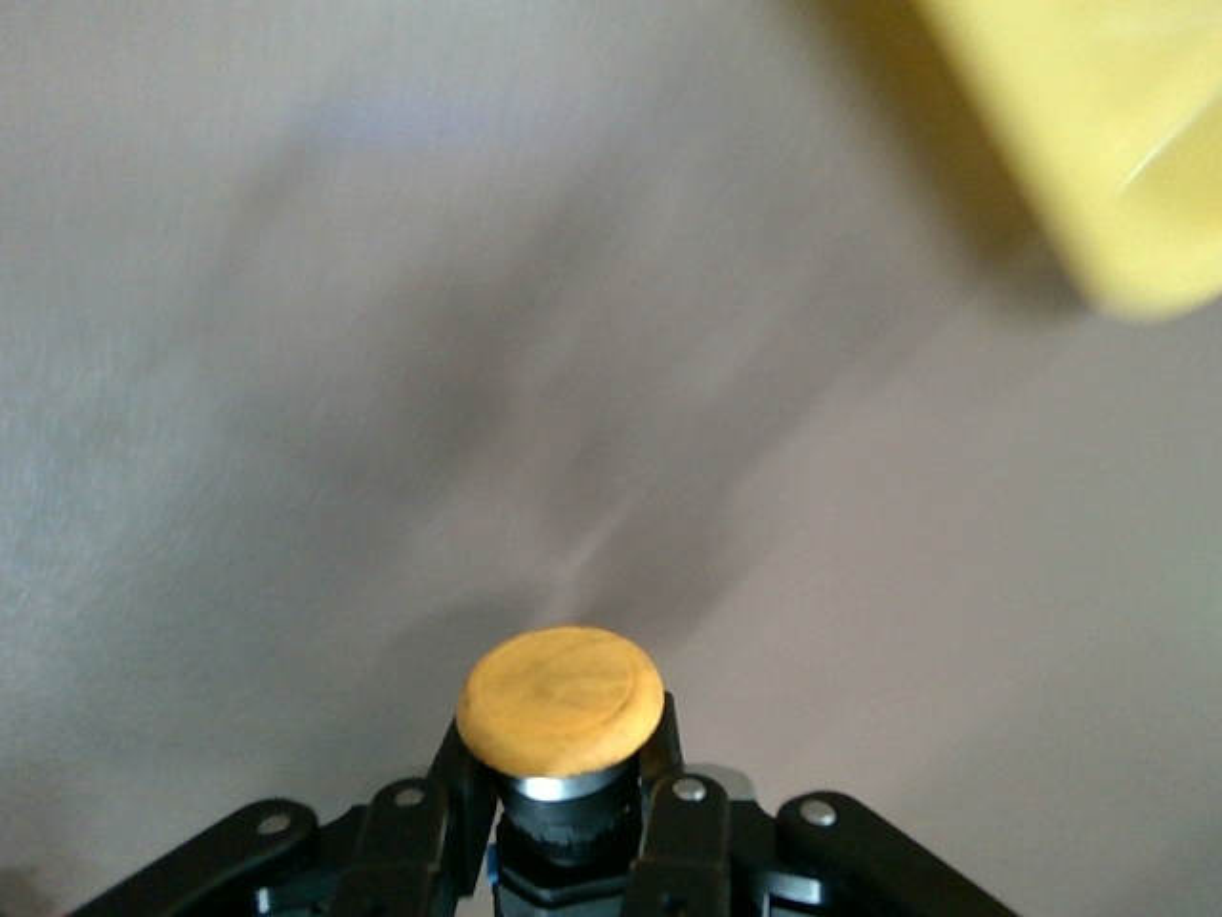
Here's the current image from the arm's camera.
the yellow tray at (1096, 94) camera depth (inches): 7.1
3D distance between the yellow tray at (1096, 94) and the yellow-capped button at (562, 702) (inches): 7.5
gripper opening for the yellow-capped button at (562, 702) (inches): 1.5
